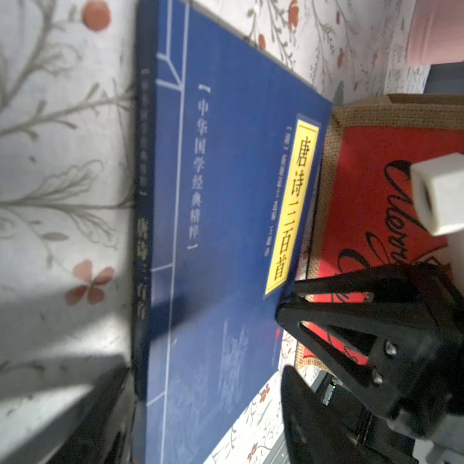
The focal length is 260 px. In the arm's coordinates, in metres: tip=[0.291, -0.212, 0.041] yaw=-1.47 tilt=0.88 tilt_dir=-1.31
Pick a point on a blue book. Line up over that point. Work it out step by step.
Blue book: pixel (233, 121)
Spot straight below the gripper: (180, 360)
Gap right in the image: about 0.026 m
Gap up in the image: about 0.083 m
Image right, in the arm's axes = (cos(yaw), sin(yaw)) = (cos(-1.47), sin(-1.47)) = (0.101, -0.995)
Image up, in the arm's axes = (-sin(yaw), cos(yaw)) = (0.995, 0.101)
Move = gap right * image right + gap up * image up = 0.026 * (0.101, -0.995) + 0.083 * (0.995, 0.101) = (0.085, -0.017) m
Goal = tip + move = (0.291, -0.212) + (0.085, -0.017) = (0.376, -0.229) m
Length of the move = sqrt(0.085^2 + (-0.017)^2) = 0.087 m
Lined up before the move (within 0.02 m)? 0.087 >= 0.02, so no
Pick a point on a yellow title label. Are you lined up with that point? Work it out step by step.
Yellow title label: pixel (307, 131)
Spot straight below the gripper: (180, 360)
Gap right in the image: about 0.097 m
Gap up in the image: about 0.080 m
Image right, in the arm's axes = (cos(yaw), sin(yaw)) = (cos(-1.47), sin(-1.47)) = (0.101, -0.995)
Image up, in the arm's axes = (-sin(yaw), cos(yaw)) = (0.995, 0.101)
Move = gap right * image right + gap up * image up = 0.097 * (0.101, -0.995) + 0.080 * (0.995, 0.101) = (0.089, -0.088) m
Goal = tip + move = (0.291, -0.212) + (0.089, -0.088) = (0.380, -0.300) m
Length of the move = sqrt(0.089^2 + (-0.088)^2) = 0.125 m
Lined up (within 0.02 m)? 0.125 >= 0.02, so no
